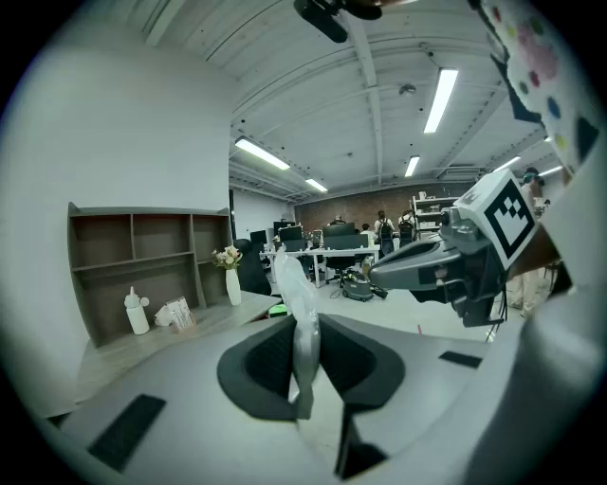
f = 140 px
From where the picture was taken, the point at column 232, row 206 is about 395 cm away.
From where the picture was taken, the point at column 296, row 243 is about 302 cm away.
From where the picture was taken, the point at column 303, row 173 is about 373 cm away.
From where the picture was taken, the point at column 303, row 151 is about 275 cm away.
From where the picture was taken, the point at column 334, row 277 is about 313 cm away.
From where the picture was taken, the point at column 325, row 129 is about 208 cm away.
